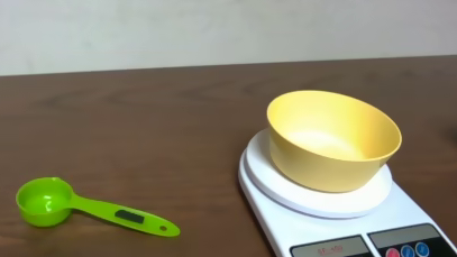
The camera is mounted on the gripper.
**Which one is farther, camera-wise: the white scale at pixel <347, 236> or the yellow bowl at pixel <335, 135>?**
yellow bowl

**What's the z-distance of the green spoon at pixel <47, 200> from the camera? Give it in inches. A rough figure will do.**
13

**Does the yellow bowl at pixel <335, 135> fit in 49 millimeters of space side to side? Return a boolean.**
False

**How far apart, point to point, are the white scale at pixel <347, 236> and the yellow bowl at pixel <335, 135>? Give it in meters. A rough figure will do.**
0.12

